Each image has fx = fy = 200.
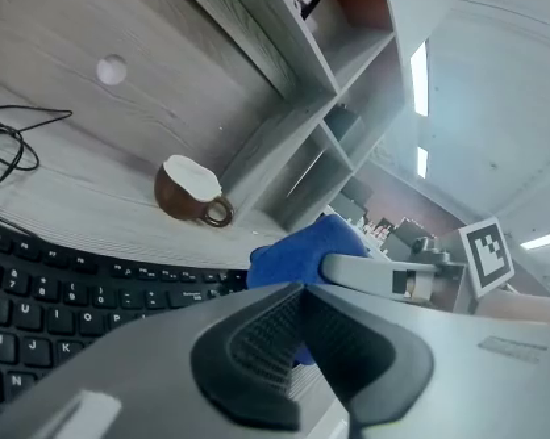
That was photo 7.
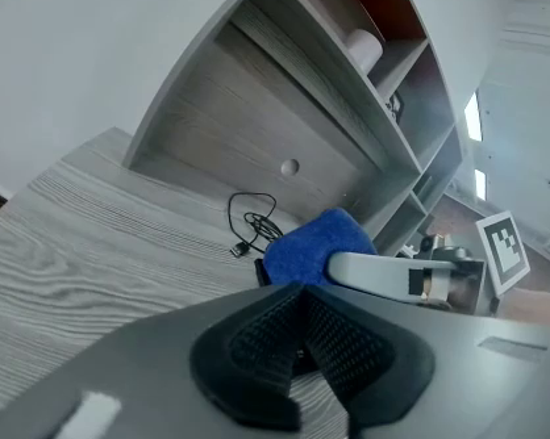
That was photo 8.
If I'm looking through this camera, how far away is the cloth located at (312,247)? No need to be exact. 16 cm
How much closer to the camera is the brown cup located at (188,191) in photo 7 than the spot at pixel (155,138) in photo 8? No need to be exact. 8 cm
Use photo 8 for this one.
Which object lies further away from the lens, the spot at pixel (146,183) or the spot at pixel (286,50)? the spot at pixel (286,50)
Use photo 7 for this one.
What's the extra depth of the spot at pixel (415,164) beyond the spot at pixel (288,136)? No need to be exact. 353 cm
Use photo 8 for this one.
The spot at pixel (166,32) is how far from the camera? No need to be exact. 24 cm
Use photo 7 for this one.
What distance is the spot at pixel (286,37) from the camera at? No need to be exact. 24 cm
